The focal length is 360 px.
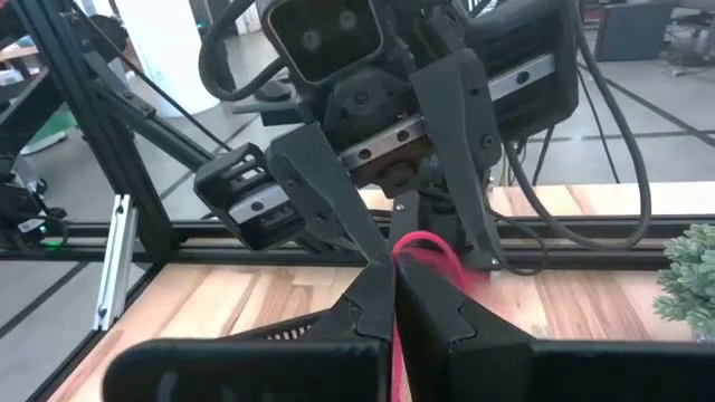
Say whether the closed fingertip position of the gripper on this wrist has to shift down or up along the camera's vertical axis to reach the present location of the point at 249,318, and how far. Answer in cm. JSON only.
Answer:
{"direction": "down", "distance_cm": 10.3}

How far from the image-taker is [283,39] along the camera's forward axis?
151mm

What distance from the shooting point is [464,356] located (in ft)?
0.177

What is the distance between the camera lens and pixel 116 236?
16.38 inches

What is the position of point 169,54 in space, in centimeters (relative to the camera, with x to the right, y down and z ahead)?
(-171.1, -134.7, 323.2)

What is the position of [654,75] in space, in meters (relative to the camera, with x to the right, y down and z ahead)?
(2.722, -1.190, 3.318)

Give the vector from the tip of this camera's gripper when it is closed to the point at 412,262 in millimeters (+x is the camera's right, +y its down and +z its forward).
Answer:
(4, -3, -12)

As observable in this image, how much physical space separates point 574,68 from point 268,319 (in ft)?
1.116

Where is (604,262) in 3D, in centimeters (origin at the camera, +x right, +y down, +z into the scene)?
(26.0, 6.3, 38.1)

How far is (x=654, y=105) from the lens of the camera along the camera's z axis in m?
2.774

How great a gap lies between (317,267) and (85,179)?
315.2 cm

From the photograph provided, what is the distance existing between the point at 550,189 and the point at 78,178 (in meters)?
3.395

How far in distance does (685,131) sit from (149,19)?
4.179m

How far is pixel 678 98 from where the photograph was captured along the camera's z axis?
9.238ft

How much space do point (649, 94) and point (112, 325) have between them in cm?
382.2

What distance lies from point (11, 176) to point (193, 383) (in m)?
0.637

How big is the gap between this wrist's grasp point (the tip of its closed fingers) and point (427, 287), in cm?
2.9

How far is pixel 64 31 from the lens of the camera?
0.331 meters

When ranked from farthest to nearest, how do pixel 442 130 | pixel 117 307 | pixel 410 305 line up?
pixel 117 307 > pixel 442 130 > pixel 410 305

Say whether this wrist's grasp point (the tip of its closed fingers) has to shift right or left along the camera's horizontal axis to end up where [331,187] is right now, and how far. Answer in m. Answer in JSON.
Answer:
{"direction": "left", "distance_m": 0.022}

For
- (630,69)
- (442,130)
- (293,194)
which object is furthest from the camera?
(630,69)

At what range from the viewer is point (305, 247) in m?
0.432

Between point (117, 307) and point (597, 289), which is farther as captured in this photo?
point (117, 307)

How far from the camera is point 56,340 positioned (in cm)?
38.6

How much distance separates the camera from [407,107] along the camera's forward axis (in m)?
0.169

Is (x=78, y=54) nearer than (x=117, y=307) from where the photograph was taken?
Yes
